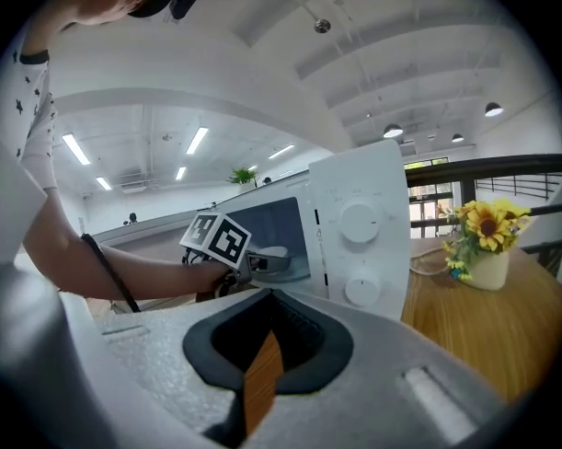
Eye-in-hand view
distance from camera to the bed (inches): can't see any bed
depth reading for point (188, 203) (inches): 207
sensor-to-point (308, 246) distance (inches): 9
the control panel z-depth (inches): 5
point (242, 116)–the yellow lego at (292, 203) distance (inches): not found
